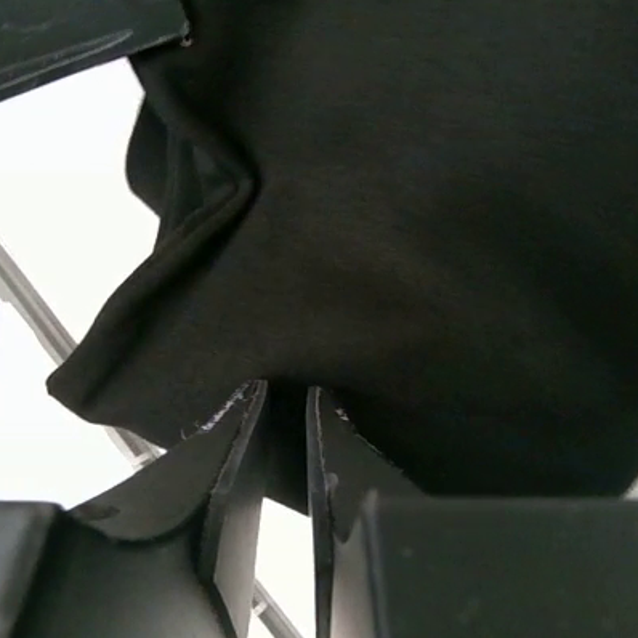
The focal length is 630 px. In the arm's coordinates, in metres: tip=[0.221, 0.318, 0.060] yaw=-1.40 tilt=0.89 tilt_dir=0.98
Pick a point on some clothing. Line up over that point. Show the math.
Clothing: pixel (478, 188)
Going straight down, the gripper lands at: (335, 381)
Offset right in the picture ≈ 0.028 m
Offset up in the picture ≈ 0.050 m
Picture right, in the arm's axes = (cos(yaw), sin(yaw)) = (cos(-1.40), sin(-1.40)) = (0.170, -0.985)
Picture up, in the arm's axes = (-sin(yaw), cos(yaw)) = (0.985, 0.170)
Move = offset right × picture right + offset up × picture up = 0.028 × (0.170, -0.985) + 0.050 × (0.985, 0.170) = (0.054, -0.019) m
Goal = tip + move = (0.221, 0.318) + (0.054, -0.019) = (0.275, 0.299) m
Distance to move = √(0.054² + (-0.019)²) = 0.057 m
Lined up already (within 0.02 m)? 0.057 ≥ 0.02, so no
